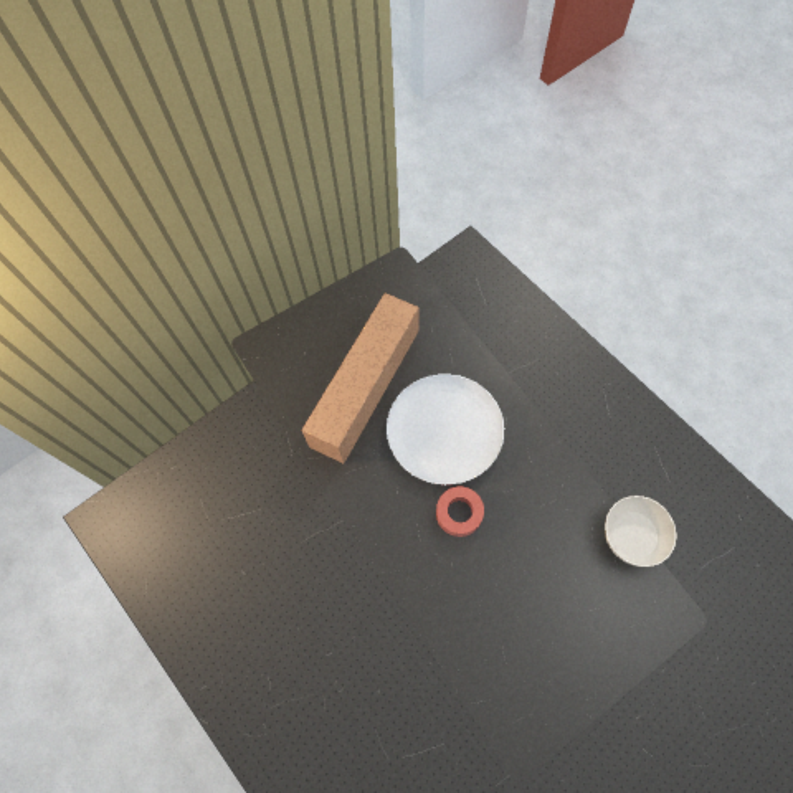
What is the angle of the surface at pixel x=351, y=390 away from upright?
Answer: Approx. 90 degrees.
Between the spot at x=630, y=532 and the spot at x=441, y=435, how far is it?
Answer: Approx. 27 centimetres.
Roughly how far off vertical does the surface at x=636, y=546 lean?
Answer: Approx. 90 degrees.
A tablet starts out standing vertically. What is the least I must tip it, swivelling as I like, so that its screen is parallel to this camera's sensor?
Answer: Approx. 66 degrees.
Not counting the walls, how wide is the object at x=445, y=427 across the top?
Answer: Approx. 15 centimetres.
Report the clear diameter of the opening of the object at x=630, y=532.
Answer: Approx. 8 centimetres.
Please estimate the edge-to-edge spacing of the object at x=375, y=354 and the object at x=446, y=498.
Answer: Approx. 13 centimetres.
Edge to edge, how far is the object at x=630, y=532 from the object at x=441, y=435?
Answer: Approx. 15 centimetres.
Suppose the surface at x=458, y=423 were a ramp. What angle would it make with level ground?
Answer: Approx. 0 degrees.
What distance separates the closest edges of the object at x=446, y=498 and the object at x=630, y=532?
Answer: Approx. 15 centimetres.
